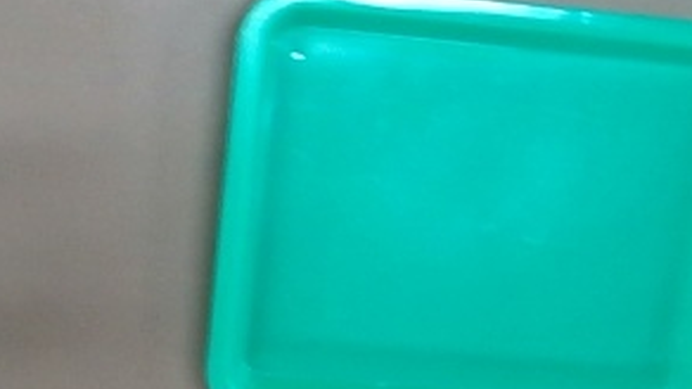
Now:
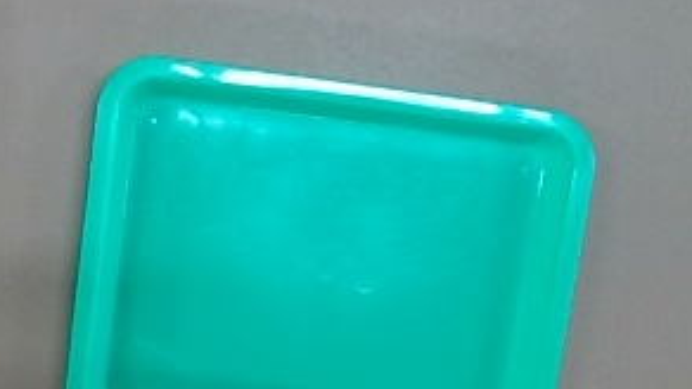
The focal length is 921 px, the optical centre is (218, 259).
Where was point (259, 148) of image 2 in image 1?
[417, 83]
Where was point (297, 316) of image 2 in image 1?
[458, 272]
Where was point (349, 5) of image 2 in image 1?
out of view
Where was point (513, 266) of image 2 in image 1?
out of view
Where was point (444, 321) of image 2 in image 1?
[620, 271]
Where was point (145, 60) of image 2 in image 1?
out of view
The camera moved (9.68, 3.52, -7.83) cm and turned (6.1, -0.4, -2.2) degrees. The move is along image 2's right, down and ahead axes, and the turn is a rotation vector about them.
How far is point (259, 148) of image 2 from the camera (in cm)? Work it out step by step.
Same point in image 1: (417, 83)
Lens distortion: small
Corrected for the turn = (417, 83) rotated by (-6.1, 0.4, 2.2) degrees = (426, 191)
Parallax in x = 426 - 259 = 167 px
Pixels from centre = 426 - 218 = 208 px
Depth = (focal length × move right - pixels from centre × move ahead) / parallax = (921 × 9.68 - 208 × (-7.83)) / 167 = (8915.28 - (-1628.64)) / 167 = 10543.92 / 167 = 63.1 cm
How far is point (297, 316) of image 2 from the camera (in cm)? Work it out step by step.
Same point in image 1: (458, 272)
Lens distortion: small
Corrected for the turn = (458, 272) rotated by (-6.1, 0.4, 2.2) degrees = (464, 380)
Parallax in x = 464 - 297 = 167 px
Pixels from centre = 464 - 218 = 246 px
Depth = (focal length × move right - pixels from centre × move ahead) / parallax = (921 × 9.68 - 246 × (-7.83)) / 167 = (8915.28 - (-1926.18)) / 167 = 10841.46 / 167 = 64.9 cm
